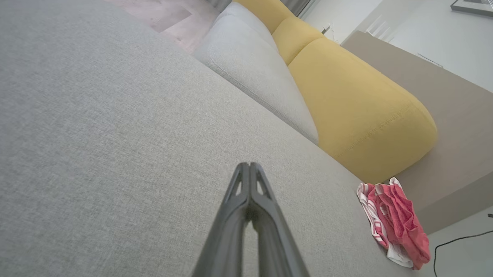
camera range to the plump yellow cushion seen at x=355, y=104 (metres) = 0.8
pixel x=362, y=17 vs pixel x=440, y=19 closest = pixel x=440, y=19
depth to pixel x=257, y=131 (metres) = 0.4
